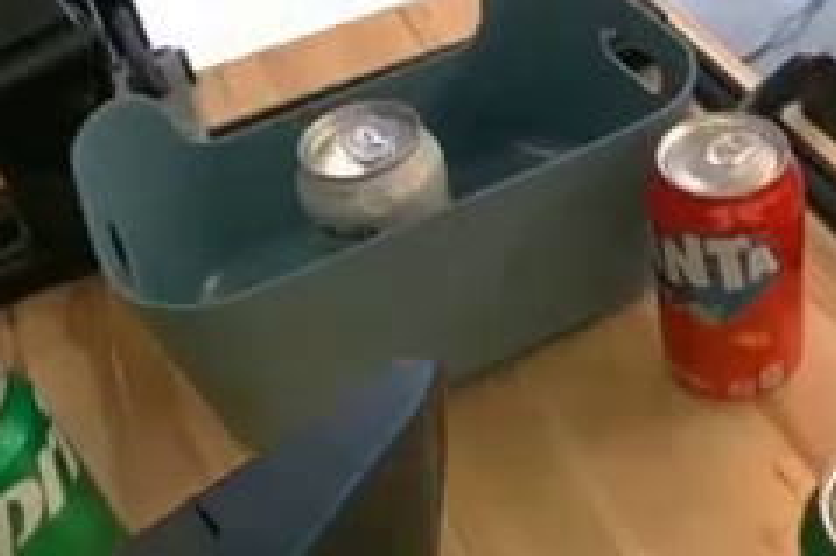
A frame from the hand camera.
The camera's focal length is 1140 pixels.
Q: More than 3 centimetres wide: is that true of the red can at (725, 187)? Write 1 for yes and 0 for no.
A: 1
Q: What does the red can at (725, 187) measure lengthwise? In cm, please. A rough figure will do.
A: Approximately 13 centimetres
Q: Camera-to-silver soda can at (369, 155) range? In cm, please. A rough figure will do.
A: Approximately 50 centimetres
